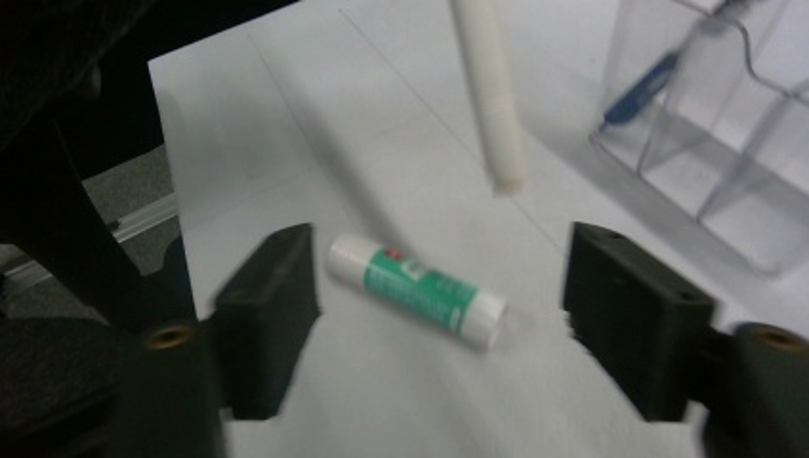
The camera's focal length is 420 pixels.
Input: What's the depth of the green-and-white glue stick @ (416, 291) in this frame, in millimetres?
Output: 203 mm
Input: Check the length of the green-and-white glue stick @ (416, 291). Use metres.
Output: 0.098 m
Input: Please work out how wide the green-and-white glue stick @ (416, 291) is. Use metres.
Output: 0.024 m
